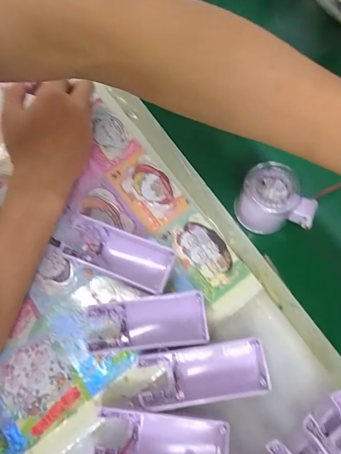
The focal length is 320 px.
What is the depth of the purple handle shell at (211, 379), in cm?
27.6
